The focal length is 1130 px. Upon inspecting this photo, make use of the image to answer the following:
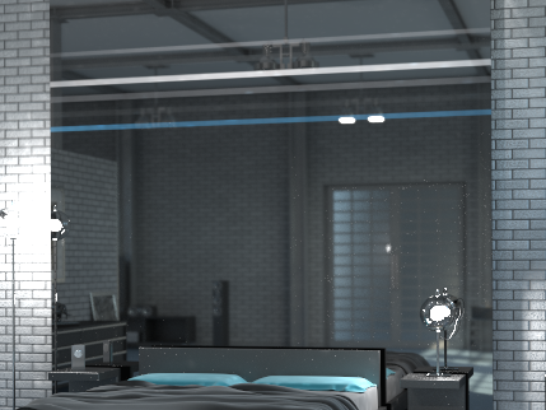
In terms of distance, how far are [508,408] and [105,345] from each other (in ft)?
10.1

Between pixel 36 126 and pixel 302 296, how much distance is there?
8.53ft

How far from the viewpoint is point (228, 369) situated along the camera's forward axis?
27.1ft

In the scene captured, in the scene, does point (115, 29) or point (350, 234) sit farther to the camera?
point (115, 29)

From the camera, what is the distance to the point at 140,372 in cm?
843

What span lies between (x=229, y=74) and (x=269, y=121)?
0.48 meters

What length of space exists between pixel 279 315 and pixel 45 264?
201 cm

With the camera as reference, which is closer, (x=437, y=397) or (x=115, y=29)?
(x=437, y=397)

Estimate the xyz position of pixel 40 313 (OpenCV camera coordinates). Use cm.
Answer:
(-186, 87, 900)

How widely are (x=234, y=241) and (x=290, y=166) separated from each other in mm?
701

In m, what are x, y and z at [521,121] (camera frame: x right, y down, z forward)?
(1.77, -0.59, 8.08)

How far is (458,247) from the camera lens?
8.00 meters

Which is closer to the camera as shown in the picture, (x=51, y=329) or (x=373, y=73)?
(x=373, y=73)

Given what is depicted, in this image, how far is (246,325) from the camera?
8388 mm

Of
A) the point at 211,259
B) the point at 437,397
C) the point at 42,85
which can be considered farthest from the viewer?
the point at 42,85

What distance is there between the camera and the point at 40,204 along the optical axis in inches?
356

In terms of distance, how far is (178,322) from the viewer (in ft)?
28.0

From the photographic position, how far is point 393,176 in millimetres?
8146

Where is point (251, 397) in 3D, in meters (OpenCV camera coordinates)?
(-0.13, 1.14, 6.60)

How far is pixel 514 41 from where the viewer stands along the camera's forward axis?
811cm

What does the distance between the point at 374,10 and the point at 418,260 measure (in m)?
1.83

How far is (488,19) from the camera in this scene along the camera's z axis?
8.02 metres

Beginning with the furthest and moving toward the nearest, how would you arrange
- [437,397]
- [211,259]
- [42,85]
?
[42,85] > [211,259] > [437,397]
